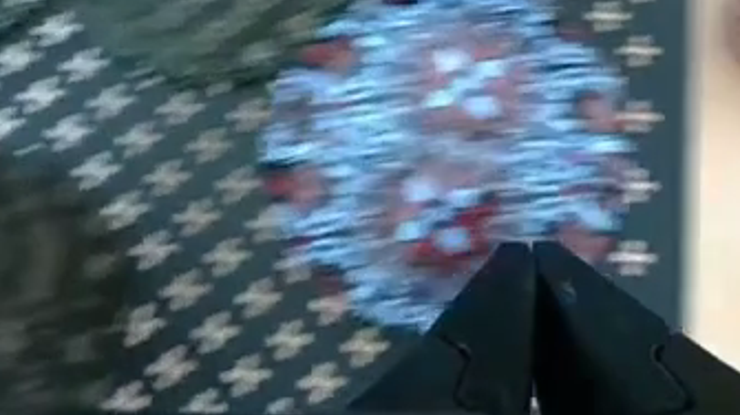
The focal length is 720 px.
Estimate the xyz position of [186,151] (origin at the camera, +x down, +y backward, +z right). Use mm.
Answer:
(-13, -166, -40)

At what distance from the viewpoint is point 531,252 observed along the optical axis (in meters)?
0.100

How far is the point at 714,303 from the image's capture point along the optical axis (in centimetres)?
27.7

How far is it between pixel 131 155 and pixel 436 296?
0.075m

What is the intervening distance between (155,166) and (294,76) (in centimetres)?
3.7

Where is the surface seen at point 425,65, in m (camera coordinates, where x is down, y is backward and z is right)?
(-0.033, -0.164, 0.013)

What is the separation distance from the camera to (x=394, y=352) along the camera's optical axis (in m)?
0.155

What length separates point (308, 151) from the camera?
16.3 centimetres

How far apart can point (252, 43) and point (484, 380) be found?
123mm

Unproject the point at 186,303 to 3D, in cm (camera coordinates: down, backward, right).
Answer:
(2.0, -16.1, -3.8)

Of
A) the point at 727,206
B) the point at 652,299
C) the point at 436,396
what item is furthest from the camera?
the point at 727,206

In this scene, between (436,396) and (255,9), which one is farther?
(255,9)

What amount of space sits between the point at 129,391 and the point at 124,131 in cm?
5.7

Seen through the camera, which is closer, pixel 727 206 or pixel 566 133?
pixel 566 133

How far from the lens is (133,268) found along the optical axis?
0.163m

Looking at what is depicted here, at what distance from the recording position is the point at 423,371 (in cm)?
6.7

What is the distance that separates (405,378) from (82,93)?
13.2 centimetres

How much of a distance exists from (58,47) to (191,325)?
72mm

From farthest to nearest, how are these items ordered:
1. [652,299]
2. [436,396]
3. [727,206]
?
1. [727,206]
2. [652,299]
3. [436,396]

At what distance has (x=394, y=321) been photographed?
6.14 inches

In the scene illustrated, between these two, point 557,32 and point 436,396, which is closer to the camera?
point 436,396

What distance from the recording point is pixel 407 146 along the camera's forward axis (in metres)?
0.161

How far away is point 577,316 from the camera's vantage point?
7.8 cm
